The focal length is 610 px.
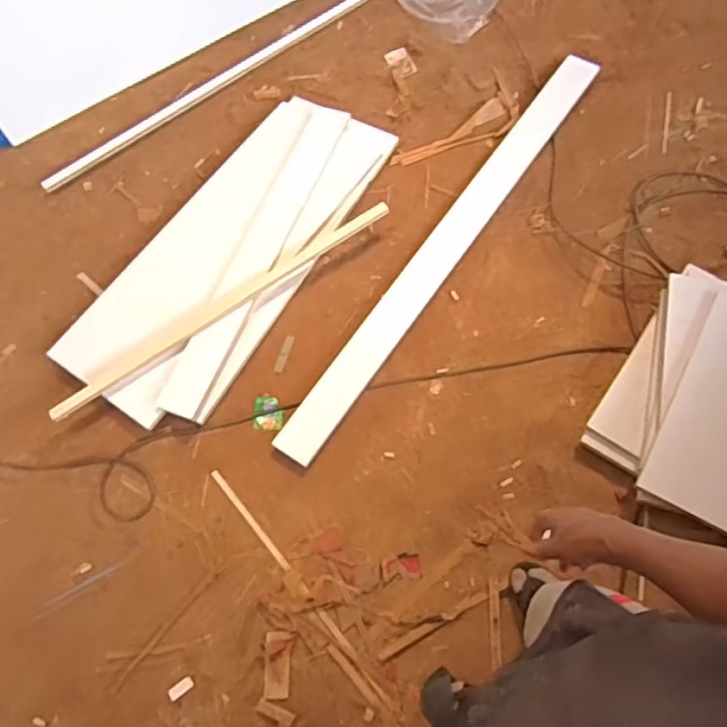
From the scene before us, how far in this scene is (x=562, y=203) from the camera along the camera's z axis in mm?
1659

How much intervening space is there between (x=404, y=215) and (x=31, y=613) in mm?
1299

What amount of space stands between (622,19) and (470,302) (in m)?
1.09

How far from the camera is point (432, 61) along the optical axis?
1844mm

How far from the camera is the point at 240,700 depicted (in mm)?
1234

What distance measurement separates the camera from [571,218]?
1.64 m

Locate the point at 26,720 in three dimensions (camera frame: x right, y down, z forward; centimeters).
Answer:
(-69.6, 73.8, 124.5)

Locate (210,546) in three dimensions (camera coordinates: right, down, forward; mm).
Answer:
(-344, 413, 1366)

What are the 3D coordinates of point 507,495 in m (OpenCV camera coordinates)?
(0.324, 0.297, 1.363)

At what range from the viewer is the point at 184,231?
169.3 cm

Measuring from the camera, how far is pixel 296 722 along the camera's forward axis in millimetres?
1206

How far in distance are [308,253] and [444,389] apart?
503 mm

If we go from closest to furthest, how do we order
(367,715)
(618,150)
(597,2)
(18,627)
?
1. (367,715)
2. (18,627)
3. (618,150)
4. (597,2)

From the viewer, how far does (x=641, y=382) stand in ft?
4.60

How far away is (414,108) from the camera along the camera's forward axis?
1.79 metres

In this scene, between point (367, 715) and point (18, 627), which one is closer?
point (367, 715)

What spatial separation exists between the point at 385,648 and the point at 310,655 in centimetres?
15.7

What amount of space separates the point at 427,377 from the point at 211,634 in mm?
750

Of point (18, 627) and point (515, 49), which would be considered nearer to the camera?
point (18, 627)

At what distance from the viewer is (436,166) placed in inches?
67.26

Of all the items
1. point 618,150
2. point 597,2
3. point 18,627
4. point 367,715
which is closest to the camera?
point 367,715

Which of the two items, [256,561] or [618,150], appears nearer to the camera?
[256,561]

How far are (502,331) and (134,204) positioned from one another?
1.08 meters
